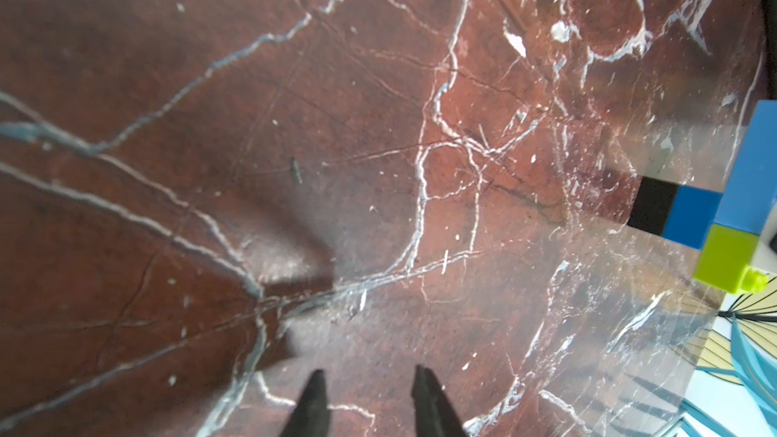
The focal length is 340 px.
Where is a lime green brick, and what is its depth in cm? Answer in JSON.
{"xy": [722, 269], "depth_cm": 18.4}
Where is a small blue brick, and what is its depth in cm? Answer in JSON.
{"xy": [695, 205], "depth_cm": 19.8}
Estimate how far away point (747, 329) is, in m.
0.532
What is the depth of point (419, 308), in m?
0.131
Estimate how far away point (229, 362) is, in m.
0.093
